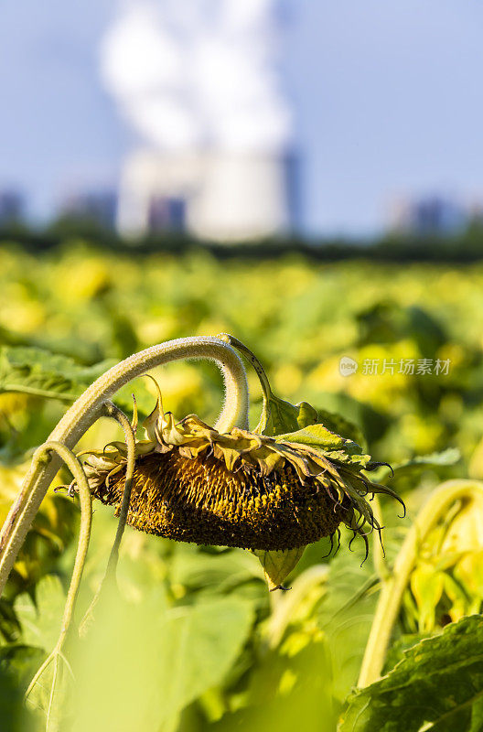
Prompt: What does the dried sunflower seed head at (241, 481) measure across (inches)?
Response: About 7.9 inches

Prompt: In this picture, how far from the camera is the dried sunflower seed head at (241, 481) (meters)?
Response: About 0.878 meters

